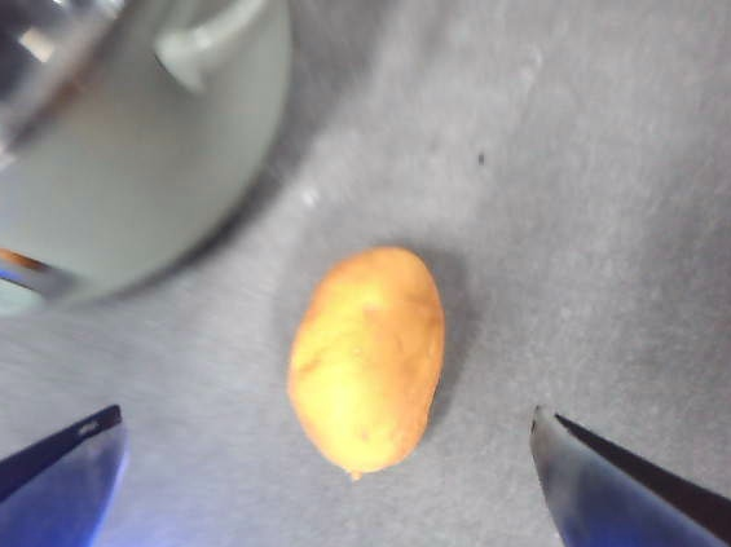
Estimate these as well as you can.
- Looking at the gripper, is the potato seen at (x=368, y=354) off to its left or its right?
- With respect to the fingers, the potato seen at (x=368, y=354) is located on the right.
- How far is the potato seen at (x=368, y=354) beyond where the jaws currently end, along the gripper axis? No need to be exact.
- The approach depth from the fingertips to the potato seen at (x=368, y=354) is about 9 cm.
